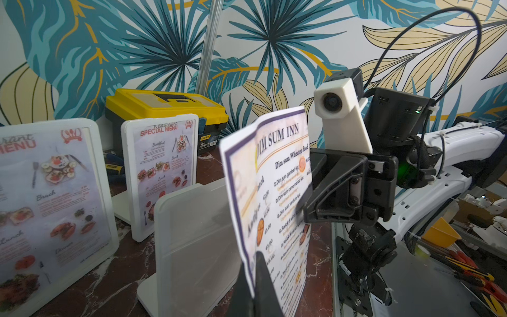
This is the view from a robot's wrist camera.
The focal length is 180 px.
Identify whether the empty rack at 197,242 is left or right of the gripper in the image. left
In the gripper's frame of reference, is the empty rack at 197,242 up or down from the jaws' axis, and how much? down by 102 millimetres
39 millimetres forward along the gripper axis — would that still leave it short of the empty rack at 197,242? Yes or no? yes
